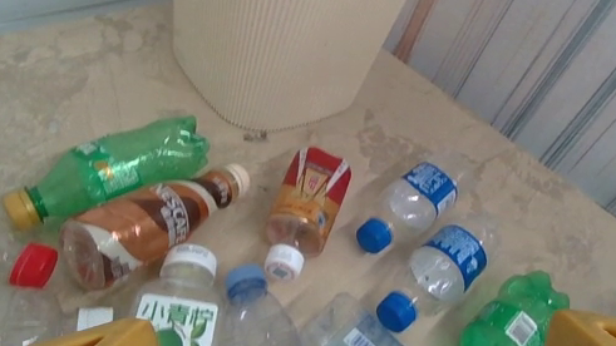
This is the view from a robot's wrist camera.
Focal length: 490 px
1. Looking at this image, if the gripper moves 96 millimetres forward, will the fingertips travel beyond the lime-labelled bottle at pixel (503, 341)?
nope
2. Should the blue-capped bottle at pixel (444, 266) go left or right, in this view, to end up in line with the gripper?
left
3. Moving the blue-capped bottle at pixel (444, 266) toward the lime-labelled bottle at pixel (503, 341): up or down, as seen in the picture?
down
4. Say the robot moves its gripper 600 millimetres forward in the direction it's pointing. Would the fingertips end up past where they'd be level with the blue-capped bottle at pixel (444, 266)?
yep
5. Which sideways direction is toward the lime-labelled bottle at pixel (503, 341) for the gripper, left or right?
right
